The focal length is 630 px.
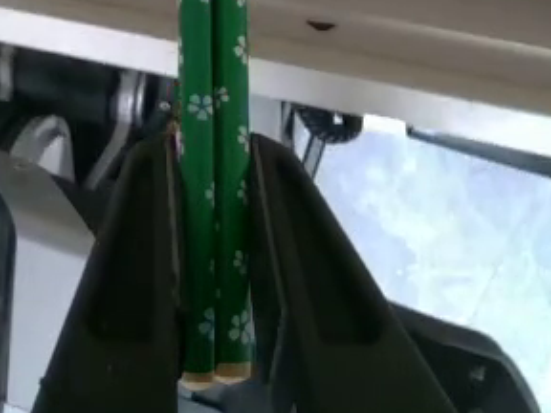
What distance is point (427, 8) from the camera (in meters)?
0.30

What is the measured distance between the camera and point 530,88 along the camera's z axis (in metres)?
0.26

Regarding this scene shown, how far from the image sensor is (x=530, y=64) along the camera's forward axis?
26.3cm

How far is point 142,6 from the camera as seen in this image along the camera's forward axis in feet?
0.86

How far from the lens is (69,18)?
0.806 ft

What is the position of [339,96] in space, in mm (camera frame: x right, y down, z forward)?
(24, -43, 247)

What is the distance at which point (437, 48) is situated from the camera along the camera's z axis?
0.26 m

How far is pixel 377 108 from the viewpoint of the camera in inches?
9.73

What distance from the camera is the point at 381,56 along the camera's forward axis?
10.32 inches

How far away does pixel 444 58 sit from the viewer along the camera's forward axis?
264mm
